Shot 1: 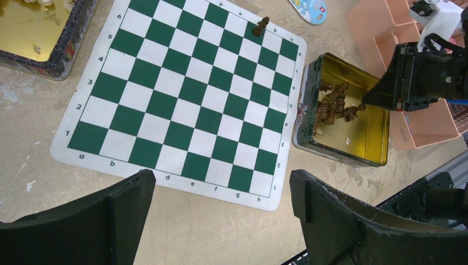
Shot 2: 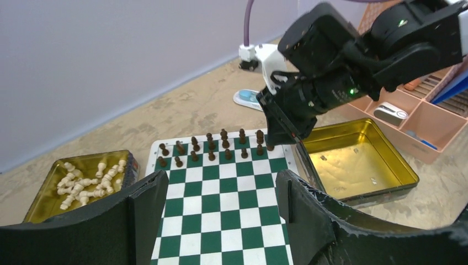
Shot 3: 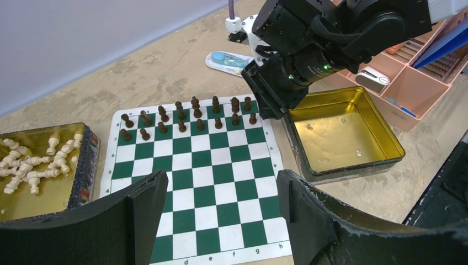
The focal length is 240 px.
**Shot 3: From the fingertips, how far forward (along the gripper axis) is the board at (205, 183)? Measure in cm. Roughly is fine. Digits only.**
14

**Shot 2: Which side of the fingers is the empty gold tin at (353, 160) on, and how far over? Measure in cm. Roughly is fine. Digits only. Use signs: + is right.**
26

